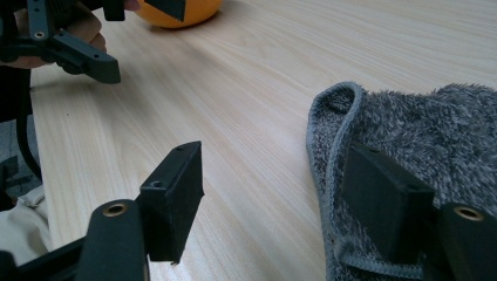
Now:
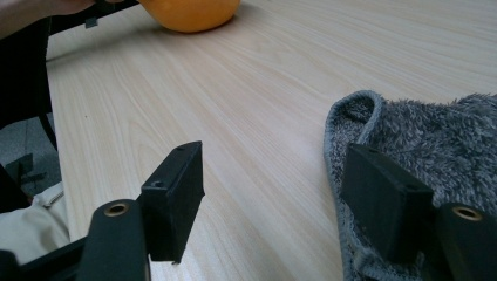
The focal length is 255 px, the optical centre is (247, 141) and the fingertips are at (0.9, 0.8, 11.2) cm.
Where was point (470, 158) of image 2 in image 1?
[447, 146]
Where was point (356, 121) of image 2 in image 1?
[339, 112]
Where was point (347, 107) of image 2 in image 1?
[329, 98]
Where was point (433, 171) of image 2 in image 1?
[412, 160]
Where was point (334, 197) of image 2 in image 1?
[317, 188]
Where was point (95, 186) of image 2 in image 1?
[77, 185]
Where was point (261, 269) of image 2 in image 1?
[246, 262]
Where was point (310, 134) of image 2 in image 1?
[293, 126]
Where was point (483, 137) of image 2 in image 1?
[459, 125]
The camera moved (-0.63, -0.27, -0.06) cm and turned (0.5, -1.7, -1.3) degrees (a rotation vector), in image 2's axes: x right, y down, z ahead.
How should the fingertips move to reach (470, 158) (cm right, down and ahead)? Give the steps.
In image 1: (447, 146)
Lens distortion: small
Without the rotation = (447, 146) rotated by (-0.5, 1.7, 1.3) degrees = (459, 153)
Parallax in x = 459 − 470 = -11 px
Pixels from centre = 459 − 247 = 212 px
Depth = (focal length × move right − pixels from centre × move ahead) / parallax = (255 × (-0.63) − 212 × (-0.06)) / (-11) = (-160.65 − (-12.72)) / (-11) = -147.93 / (-11) = 13.4 cm
Right of the camera = (x − centre x) × depth / focal length = (470 − 247) × 13.4 / 255 = 11.7 cm
Down from the camera = (y − centre y) × depth / focal length = (158 − 141) × 13.4 / 255 = 0.9 cm
From the fingertips = (right, down, depth) − fingertips = (11.7, 0.9, 13.4) − (0.9, 0.8, 11.2) = (10.8, 0.1, 2.2) cm
Would the fingertips close on that exact spot? no
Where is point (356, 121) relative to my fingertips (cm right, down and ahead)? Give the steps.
In image 1: (339, 112)
Lens distortion: small
Without the rotation = (339, 112) rotated by (-0.5, 1.7, 1.3) degrees = (348, 116)
Parallax in x = 348 − 356 = -8 px, too small to triangulate
Estimated depth ≈ 17.2 cm
Right of the camera = (x − centre x) × depth / focal length = (356 − 247) × 17.2 / 255 = 7.4 cm
Down from the camera = (y − centre y) × depth / focal length = (121 − 141) × 17.2 / 255 = -1.3 cm
From the fingertips = (right, down, depth) − fingertips = (7.4, -1.3, 17.2) − (0.9, 0.8, 11.2) = (6.5, -2.1, 6.0) cm
Would the fingertips close on that exact spot? no
